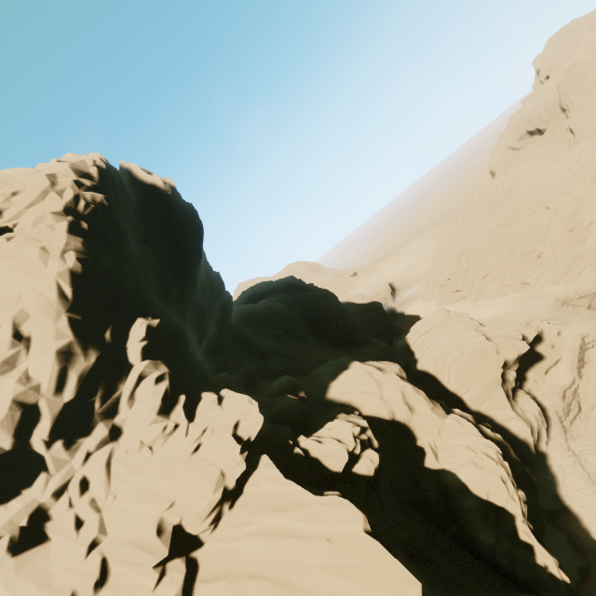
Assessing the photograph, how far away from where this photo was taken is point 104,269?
14.7 m

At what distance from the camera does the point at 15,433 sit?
41.0ft

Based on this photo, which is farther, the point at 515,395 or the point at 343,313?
the point at 343,313

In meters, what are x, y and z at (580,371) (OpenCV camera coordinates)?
(29.55, 7.64, 31.16)

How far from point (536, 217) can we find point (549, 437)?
117 ft

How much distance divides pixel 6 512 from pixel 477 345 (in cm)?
3305

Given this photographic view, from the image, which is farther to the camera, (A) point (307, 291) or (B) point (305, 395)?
(A) point (307, 291)

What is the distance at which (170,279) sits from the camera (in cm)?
2030

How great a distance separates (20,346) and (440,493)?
77.5 ft

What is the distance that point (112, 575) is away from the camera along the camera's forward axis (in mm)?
11922

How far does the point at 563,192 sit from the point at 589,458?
37.1 metres

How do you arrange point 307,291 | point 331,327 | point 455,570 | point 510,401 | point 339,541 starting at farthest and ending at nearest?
point 307,291 > point 331,327 > point 510,401 > point 455,570 > point 339,541

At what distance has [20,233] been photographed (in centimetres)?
1438

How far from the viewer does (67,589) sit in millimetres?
11461

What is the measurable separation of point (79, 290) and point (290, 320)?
1092 inches

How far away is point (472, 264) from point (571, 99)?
1198 inches

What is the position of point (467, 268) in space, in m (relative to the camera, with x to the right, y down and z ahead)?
(30.10, -5.22, 53.06)

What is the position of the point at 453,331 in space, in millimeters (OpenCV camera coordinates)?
(16914, 3585, 32312)

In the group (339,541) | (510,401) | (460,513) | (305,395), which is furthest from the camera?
(510,401)

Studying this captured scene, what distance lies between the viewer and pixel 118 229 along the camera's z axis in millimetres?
17484

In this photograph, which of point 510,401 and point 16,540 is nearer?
point 16,540

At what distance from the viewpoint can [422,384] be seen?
109ft

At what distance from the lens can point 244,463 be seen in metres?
13.7
